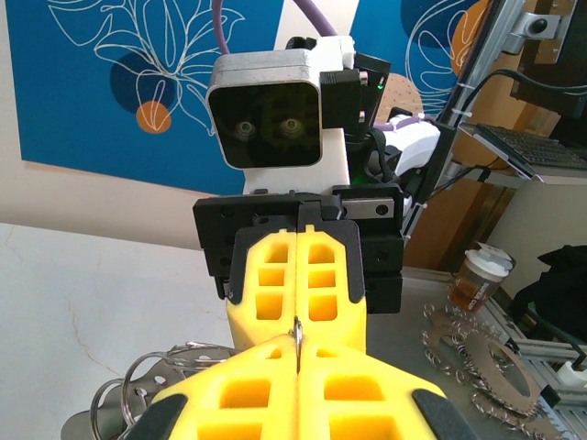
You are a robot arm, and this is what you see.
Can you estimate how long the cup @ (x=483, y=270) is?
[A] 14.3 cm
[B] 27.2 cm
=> A
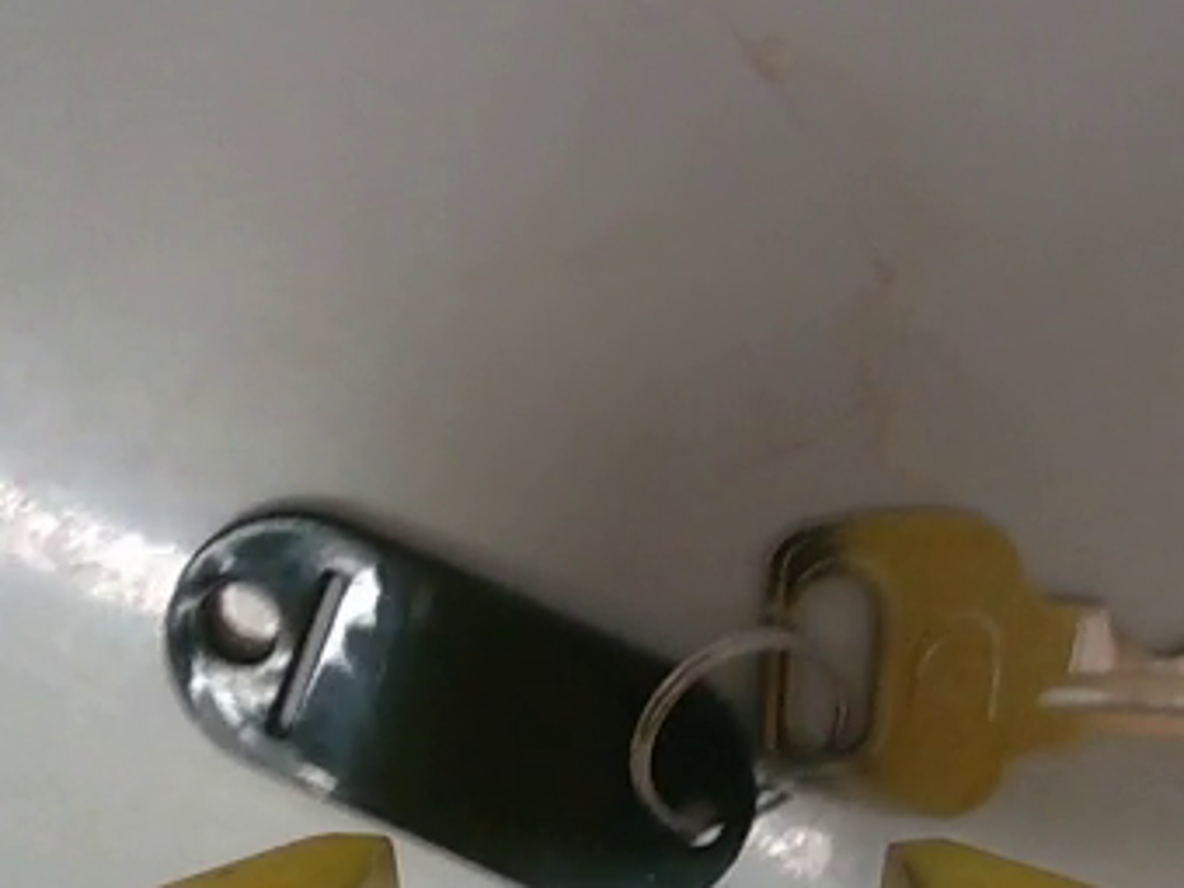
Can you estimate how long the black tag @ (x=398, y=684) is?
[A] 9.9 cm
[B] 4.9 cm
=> B
